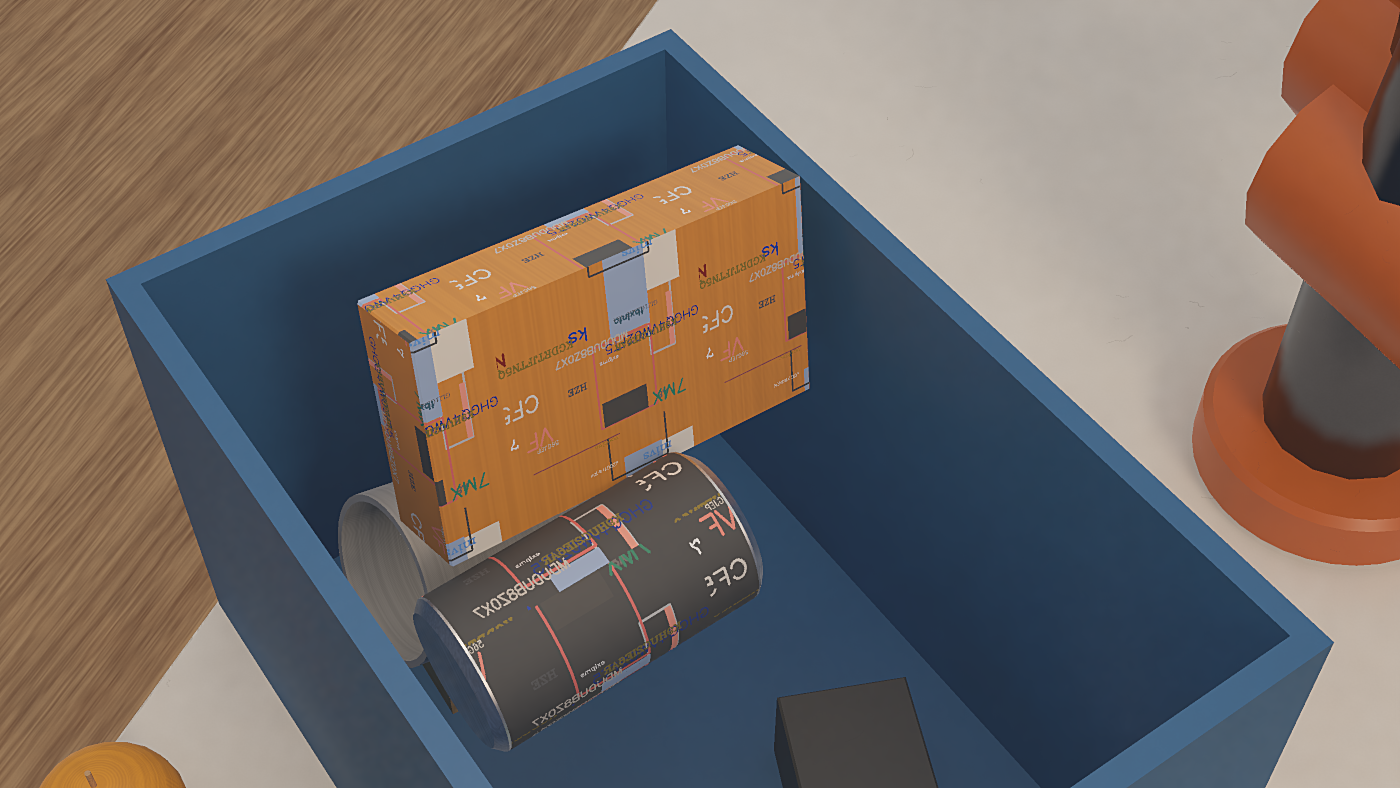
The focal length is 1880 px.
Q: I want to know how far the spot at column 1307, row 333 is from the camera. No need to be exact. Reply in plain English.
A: The spot at column 1307, row 333 appears at a camera distance of 33in.
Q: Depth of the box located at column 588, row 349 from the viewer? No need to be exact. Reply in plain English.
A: Relative to the camera, the box located at column 588, row 349 sits at a depth of 27in.
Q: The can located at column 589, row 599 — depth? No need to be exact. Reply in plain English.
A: The estimated depth of the can located at column 589, row 599 from the camera is 27in.
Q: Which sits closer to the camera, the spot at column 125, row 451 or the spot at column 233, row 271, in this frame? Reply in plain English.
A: The spot at column 125, row 451 and the spot at column 233, row 271 differ in depth, and the closer of them is the spot at column 233, row 271.
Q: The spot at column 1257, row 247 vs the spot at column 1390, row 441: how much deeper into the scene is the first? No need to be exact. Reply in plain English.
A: The spot at column 1257, row 247 is more remote from the camera than the spot at column 1390, row 441 by 7in.
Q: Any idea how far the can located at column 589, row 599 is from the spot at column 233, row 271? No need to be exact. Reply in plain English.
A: The estimated distance from the spot at column 233, row 271 to the can located at column 589, row 599 is 8in.
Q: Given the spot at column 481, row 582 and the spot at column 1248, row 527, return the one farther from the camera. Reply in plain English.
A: Comparing how far the spot at column 481, row 582 and the spot at column 1248, row 527 are from the camera, the farther is the spot at column 1248, row 527.
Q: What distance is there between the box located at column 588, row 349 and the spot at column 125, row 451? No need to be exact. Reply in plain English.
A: Straight-line distance, the box located at column 588, row 349 to the spot at column 125, row 451: 49in.
